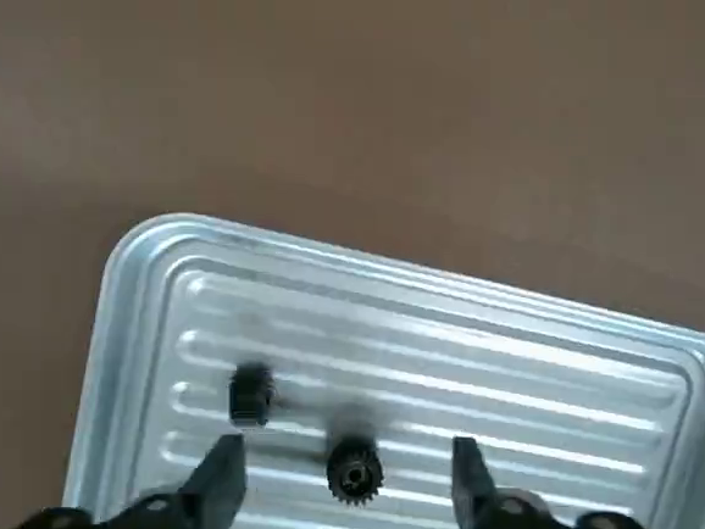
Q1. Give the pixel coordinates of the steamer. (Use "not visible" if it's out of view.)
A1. not visible

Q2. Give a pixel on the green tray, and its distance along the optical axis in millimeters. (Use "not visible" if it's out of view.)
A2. not visible

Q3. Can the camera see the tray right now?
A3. yes

